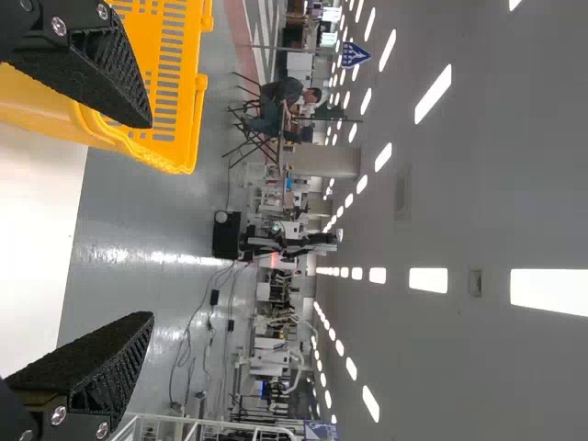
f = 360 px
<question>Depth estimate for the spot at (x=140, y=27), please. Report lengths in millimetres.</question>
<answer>The camera sees the spot at (x=140, y=27) at a depth of 489mm.</answer>
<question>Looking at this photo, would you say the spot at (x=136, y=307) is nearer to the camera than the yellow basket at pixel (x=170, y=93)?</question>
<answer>Nope</answer>
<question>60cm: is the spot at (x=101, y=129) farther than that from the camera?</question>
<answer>Nope</answer>
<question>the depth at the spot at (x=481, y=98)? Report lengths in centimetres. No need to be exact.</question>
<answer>From the viewpoint of this photo, the spot at (x=481, y=98) is 348cm away.</answer>
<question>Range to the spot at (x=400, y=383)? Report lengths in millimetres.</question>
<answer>From the viewpoint of this photo, the spot at (x=400, y=383) is 5154mm away.</answer>
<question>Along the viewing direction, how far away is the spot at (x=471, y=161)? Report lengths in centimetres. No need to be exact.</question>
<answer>Seen from the camera, the spot at (x=471, y=161) lies at a depth of 360cm.</answer>
